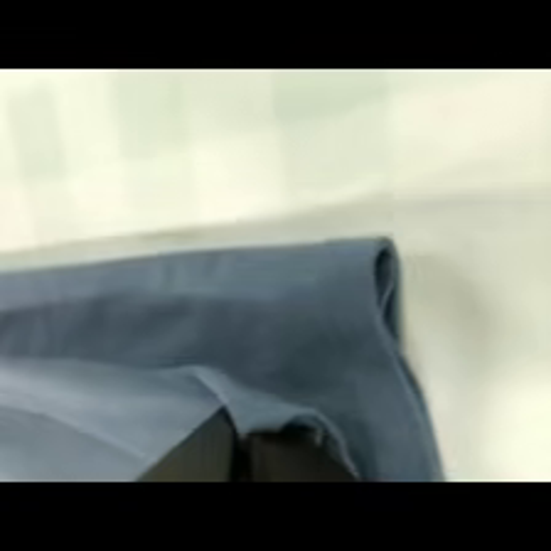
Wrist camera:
Point 384,168: less than 8 centimetres from camera?
No
what is distance of point 350,461 to the camera
Tell me briefly.
About 19.8 centimetres.
i need the depth for point 480,136
Tell me briefly.
15.0 centimetres.
In this image, is point 237,254 over 37 centimetres away from the camera?
No
What's the z-distance of point 180,350 from the camera? Tell me briefly.
About 23.4 centimetres.
